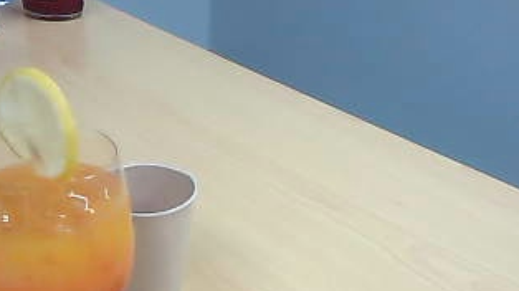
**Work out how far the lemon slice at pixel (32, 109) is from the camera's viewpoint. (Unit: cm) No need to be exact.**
35

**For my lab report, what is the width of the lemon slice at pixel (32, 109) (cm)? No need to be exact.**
4

